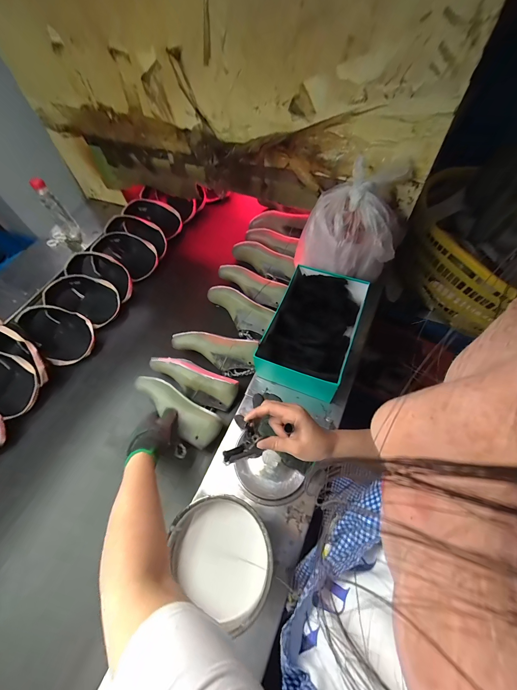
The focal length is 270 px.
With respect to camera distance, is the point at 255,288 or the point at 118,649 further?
the point at 255,288

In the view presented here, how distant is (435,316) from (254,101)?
0.928 m

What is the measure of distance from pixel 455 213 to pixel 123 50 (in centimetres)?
109.7

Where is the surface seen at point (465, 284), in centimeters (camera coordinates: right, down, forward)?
(64.5, -19.0, 83.8)

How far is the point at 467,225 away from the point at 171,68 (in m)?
1.052

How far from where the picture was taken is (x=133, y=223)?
3.107 feet

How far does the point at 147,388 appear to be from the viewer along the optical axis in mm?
629

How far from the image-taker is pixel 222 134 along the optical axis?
2.266 feet

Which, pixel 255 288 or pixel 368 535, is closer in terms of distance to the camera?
pixel 368 535

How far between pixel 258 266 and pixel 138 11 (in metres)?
0.593

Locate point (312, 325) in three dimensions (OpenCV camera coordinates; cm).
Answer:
(13.1, -4.8, 65.6)

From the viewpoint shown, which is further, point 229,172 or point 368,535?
point 229,172

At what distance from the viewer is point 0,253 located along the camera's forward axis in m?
1.910

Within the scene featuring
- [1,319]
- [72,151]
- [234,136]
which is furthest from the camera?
[72,151]

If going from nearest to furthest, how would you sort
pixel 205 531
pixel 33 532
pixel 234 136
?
pixel 205 531, pixel 33 532, pixel 234 136

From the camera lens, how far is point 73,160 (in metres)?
0.985

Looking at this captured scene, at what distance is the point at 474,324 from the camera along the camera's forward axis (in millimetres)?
927

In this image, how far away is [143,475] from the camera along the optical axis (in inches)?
16.52

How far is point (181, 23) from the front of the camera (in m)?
0.542

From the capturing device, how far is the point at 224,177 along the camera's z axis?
2.357ft

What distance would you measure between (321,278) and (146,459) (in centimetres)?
56.6

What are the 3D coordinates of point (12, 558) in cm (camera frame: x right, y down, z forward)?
(-49.4, 42.9, 53.9)

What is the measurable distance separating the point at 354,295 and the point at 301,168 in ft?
1.143
